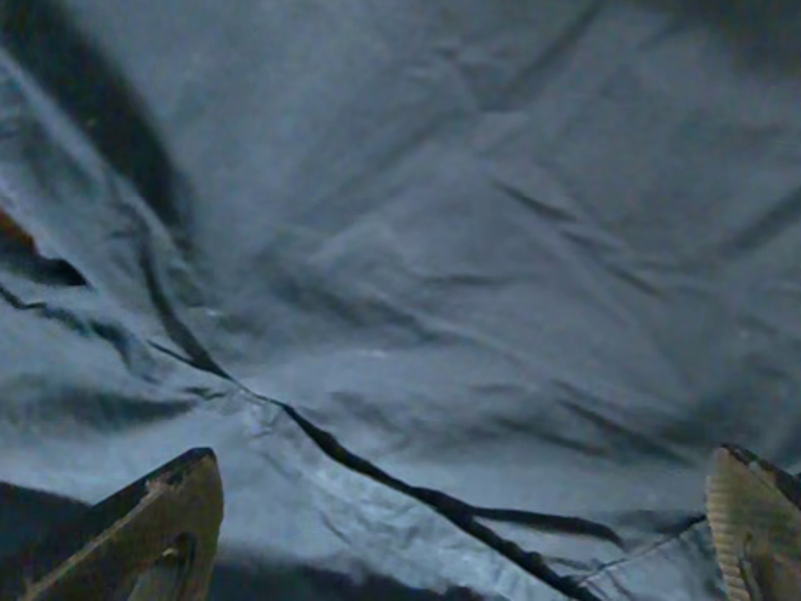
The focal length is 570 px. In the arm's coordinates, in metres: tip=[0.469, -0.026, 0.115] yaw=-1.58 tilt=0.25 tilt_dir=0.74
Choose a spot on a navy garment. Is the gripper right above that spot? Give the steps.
Navy garment: pixel (497, 236)
Going straight down, the gripper lands at: (519, 299)
Error right in the picture: about -0.008 m
Error up in the picture: about 0.024 m
Picture right, in the arm's axes = (cos(yaw), sin(yaw)) = (cos(-1.58), sin(-1.58)) = (-0.009, -1.000)
Picture up, in the arm's axes = (-sin(yaw), cos(yaw)) = (1.000, -0.009)
Move = error right * picture right + error up * picture up = -0.008 * (-0.009, -1.000) + 0.024 * (1.000, -0.009) = (0.024, 0.008) m
New position = tip + move = (0.469, -0.026) + (0.024, 0.008) = (0.493, -0.018) m
Distance to move = sqrt(0.024^2 + 0.008^2) = 0.025 m
Lined up (within 0.02 m)? 0.025 >= 0.02, so no
